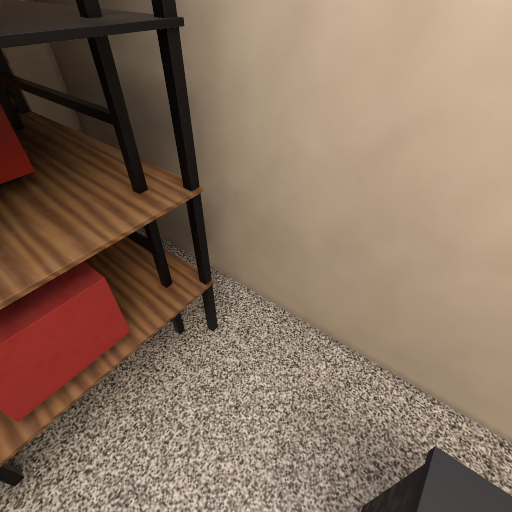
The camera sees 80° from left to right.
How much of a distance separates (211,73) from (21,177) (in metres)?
0.782

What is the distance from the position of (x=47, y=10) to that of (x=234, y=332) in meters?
1.388

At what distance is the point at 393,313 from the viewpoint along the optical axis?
1229 millimetres

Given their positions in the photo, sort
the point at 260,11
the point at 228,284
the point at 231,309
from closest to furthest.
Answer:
the point at 260,11 → the point at 231,309 → the point at 228,284

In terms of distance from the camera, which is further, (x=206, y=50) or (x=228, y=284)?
(x=228, y=284)

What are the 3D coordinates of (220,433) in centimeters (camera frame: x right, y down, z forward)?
(-14.5, 72.5, 123.7)

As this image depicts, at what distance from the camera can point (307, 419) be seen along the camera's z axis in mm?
1279

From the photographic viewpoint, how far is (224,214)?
156.0 cm

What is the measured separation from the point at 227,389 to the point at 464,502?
0.959 m

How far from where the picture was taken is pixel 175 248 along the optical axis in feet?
6.786

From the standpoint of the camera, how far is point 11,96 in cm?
152.5

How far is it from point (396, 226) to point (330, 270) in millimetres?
371

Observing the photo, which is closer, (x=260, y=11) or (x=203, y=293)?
(x=260, y=11)

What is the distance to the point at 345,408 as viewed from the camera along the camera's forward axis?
4.308 ft

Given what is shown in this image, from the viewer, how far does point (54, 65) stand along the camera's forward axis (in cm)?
174.8

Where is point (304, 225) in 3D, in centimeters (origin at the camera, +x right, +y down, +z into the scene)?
(20.2, -12.7, 126.4)

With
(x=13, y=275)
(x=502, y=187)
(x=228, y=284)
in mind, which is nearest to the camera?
(x=13, y=275)

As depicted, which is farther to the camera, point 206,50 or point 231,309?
point 231,309

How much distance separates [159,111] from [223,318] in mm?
1084

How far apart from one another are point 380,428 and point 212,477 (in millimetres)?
699

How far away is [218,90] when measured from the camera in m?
1.158

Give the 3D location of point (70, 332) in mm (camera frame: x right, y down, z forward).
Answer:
(-567, 234, 925)

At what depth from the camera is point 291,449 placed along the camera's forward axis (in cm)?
119.7
